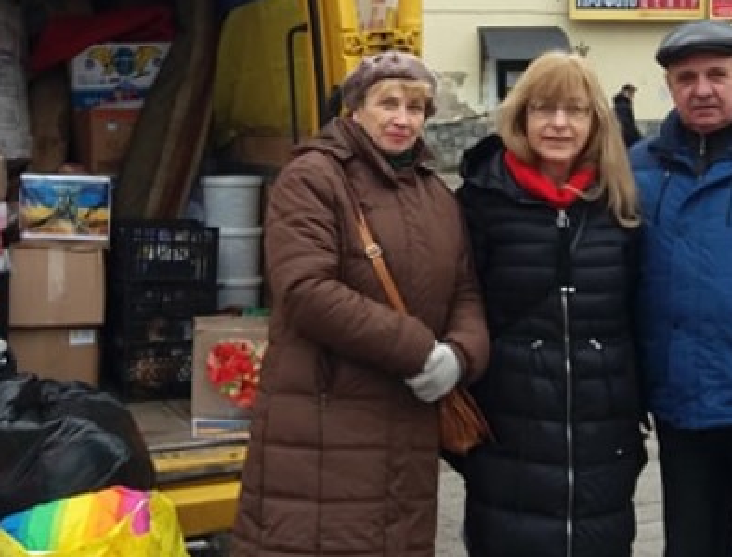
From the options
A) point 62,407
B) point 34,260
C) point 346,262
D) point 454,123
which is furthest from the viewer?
point 454,123

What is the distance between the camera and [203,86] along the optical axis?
17.5 ft

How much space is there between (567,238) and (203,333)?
1.58 m

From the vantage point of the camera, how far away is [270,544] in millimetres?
2865

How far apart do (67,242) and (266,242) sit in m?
1.80

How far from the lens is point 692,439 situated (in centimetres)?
314

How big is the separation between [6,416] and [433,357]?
1186mm

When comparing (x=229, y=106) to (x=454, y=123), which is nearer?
(x=229, y=106)

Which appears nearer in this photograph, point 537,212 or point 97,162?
point 537,212

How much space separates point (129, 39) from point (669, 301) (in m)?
3.22

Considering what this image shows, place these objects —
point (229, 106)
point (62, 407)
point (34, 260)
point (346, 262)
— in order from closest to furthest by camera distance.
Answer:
1. point (346, 262)
2. point (62, 407)
3. point (34, 260)
4. point (229, 106)

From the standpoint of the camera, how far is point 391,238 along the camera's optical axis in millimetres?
2878

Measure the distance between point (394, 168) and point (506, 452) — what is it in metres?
0.69

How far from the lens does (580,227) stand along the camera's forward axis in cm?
292

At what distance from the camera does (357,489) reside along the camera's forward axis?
2.86 meters

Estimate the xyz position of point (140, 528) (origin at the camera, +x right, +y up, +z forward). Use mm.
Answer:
(-530, -586, 3058)

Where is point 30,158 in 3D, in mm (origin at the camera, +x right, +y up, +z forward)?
(-1394, 498, 5377)

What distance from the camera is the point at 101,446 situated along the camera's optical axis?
3229mm

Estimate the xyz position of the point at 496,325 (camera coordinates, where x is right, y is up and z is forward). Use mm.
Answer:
(300, -108, 2982)

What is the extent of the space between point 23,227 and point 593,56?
21893mm

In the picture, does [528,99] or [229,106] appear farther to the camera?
[229,106]

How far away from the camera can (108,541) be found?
2.97 metres

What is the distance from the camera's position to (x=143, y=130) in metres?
5.30
